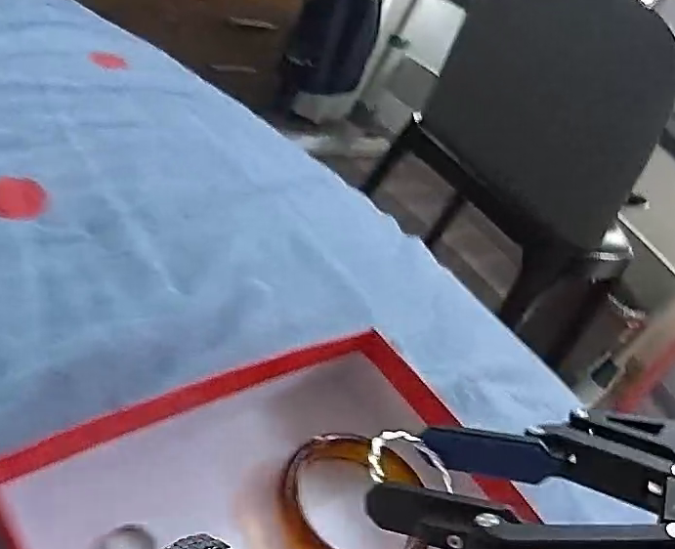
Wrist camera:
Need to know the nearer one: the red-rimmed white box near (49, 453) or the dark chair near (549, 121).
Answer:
the red-rimmed white box
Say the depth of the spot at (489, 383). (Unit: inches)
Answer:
about 15.3 inches
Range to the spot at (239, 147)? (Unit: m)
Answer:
about 0.523 meters
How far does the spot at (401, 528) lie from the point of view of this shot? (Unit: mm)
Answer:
about 188 millimeters
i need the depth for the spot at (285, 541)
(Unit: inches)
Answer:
about 9.3 inches
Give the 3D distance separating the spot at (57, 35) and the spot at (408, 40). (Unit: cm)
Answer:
about 139.2 centimeters
